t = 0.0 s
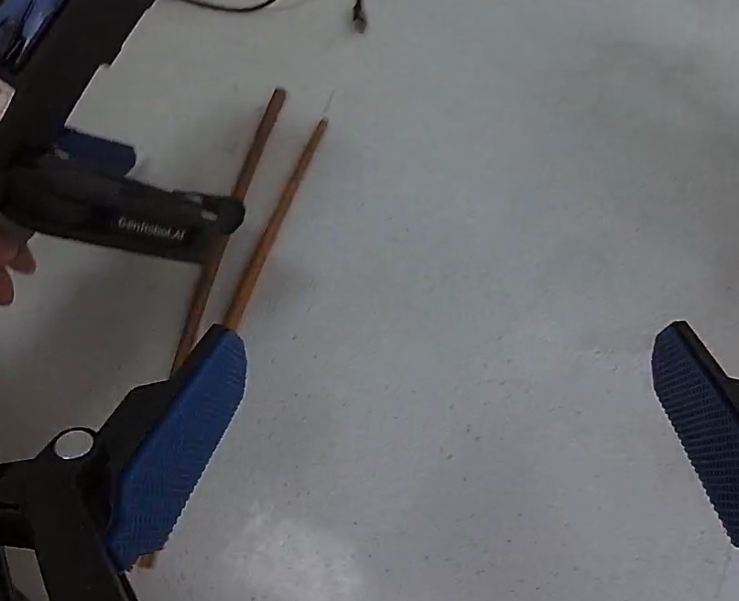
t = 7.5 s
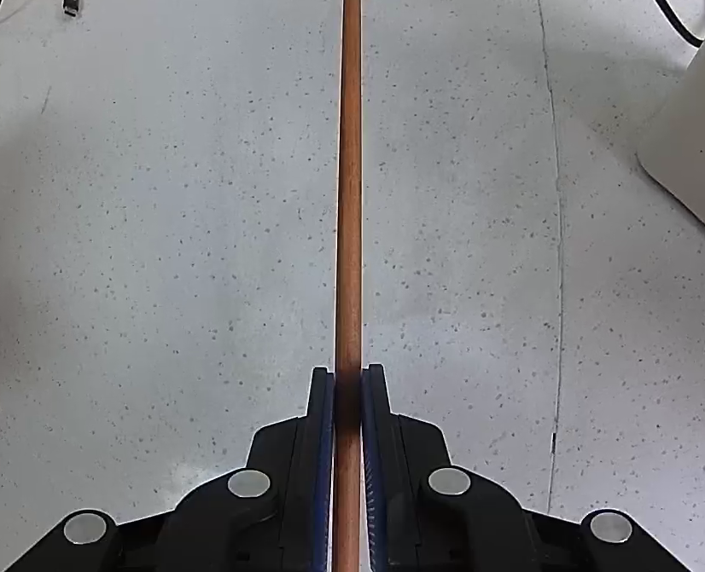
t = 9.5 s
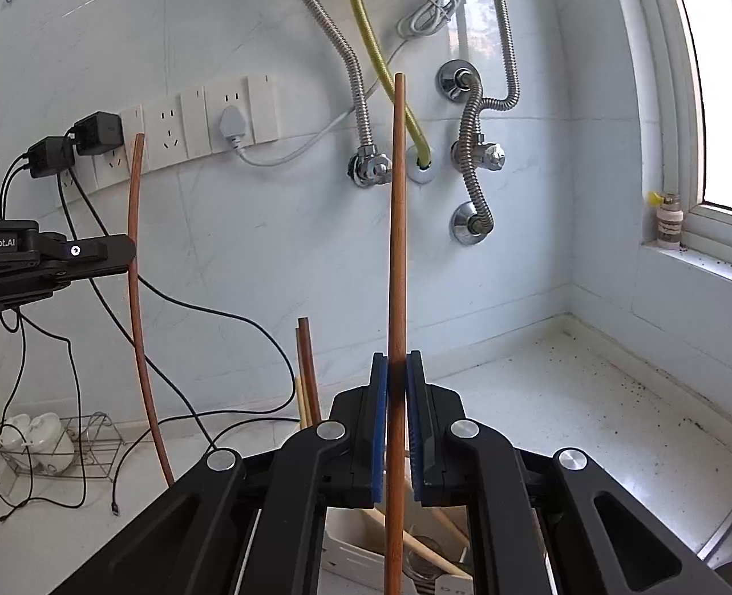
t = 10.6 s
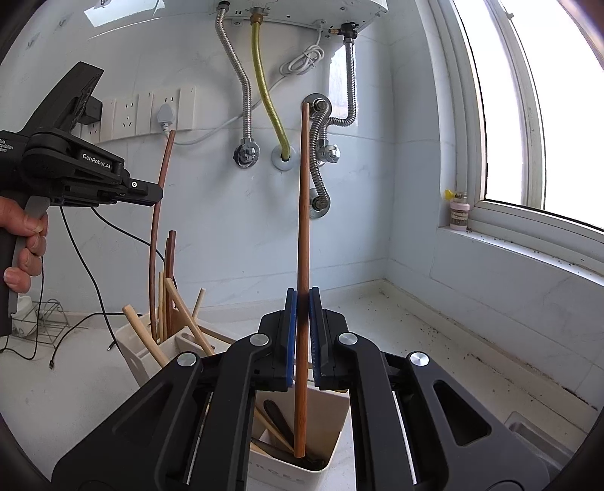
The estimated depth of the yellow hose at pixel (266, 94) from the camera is 13.8 in.
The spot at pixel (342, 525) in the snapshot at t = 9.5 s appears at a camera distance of 9.2 in.
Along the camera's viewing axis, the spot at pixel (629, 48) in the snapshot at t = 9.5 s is 11.2 in out.
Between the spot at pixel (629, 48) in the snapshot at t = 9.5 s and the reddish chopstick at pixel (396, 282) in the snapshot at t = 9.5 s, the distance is 19.9 in.
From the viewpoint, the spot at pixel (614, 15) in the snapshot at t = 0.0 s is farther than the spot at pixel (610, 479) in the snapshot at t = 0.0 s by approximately 4.1 in.
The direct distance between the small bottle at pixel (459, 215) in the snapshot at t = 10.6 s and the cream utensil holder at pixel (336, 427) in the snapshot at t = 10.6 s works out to 17.5 in.
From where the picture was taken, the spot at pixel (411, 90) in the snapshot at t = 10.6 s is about 16.7 in away.
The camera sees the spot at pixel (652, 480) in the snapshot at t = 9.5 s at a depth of 10.7 in.
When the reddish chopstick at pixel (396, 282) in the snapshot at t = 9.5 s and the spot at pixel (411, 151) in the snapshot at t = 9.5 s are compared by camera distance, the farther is the spot at pixel (411, 151) in the snapshot at t = 9.5 s.
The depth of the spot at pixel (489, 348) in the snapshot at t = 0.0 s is 9.3 in.
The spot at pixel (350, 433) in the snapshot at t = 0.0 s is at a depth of 9.2 in.
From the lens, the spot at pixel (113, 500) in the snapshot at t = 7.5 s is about 6.9 in away.
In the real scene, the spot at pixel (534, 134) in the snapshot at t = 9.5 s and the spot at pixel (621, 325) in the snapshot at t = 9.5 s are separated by 13.6 in, point to point.
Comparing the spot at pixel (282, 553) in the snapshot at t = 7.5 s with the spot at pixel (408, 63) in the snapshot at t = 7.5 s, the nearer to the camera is the spot at pixel (282, 553) in the snapshot at t = 7.5 s.
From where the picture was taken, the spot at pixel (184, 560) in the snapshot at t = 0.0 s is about 8.7 in away.
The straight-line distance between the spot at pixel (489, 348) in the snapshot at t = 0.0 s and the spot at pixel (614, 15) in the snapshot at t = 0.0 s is 9.4 in.
